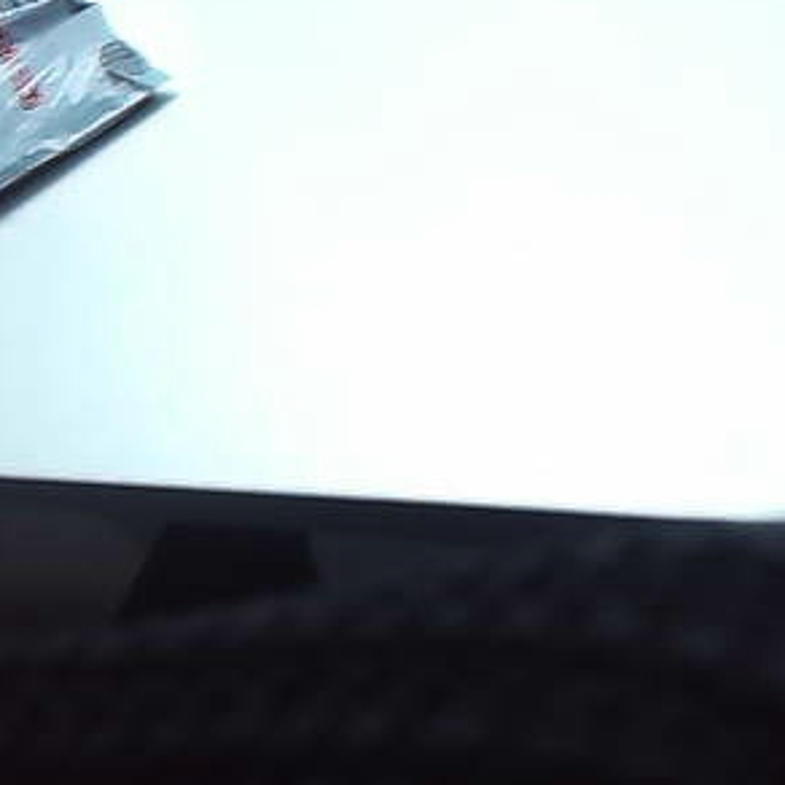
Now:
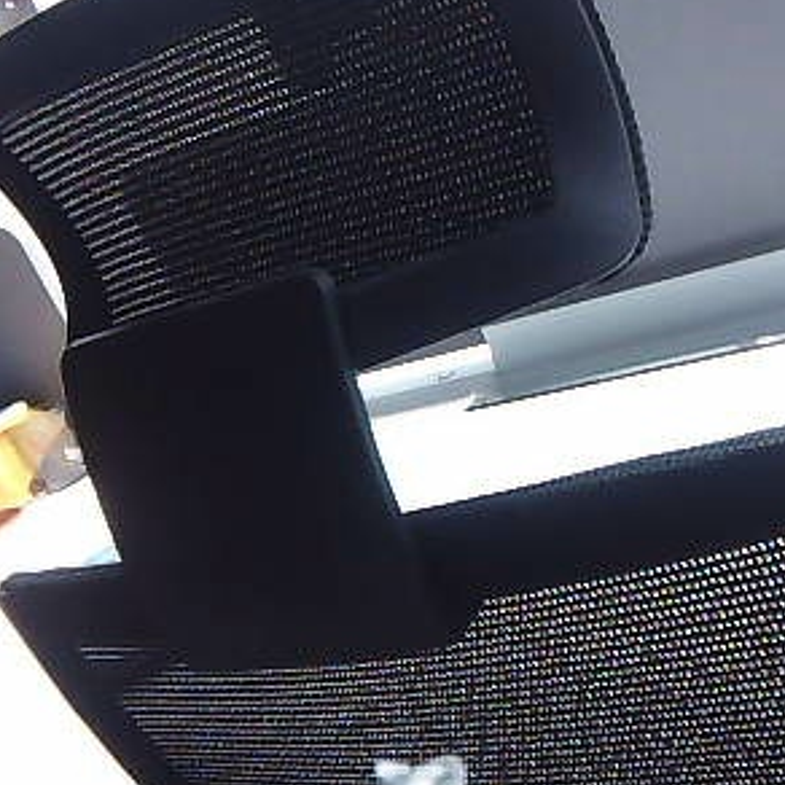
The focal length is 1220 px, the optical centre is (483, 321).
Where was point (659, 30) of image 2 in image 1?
out of view
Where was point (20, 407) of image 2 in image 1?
out of view
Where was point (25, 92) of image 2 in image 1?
out of view
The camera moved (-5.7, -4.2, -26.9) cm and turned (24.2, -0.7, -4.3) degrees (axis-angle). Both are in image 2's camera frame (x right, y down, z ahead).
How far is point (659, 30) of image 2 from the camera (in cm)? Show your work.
Match in image 1: out of view, so can't triangulate
Depth by eye ~ 121.6 cm
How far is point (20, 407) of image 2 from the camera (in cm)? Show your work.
Match in image 1: out of view, so can't triangulate
Depth by eye ~ 183.8 cm
